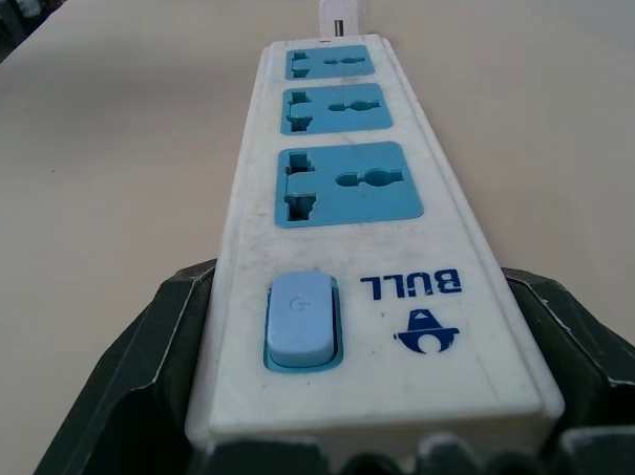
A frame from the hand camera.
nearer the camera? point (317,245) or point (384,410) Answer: point (384,410)
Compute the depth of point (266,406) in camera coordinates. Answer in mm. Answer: 61
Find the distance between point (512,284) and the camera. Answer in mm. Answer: 79
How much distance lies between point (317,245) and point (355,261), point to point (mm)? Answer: 9
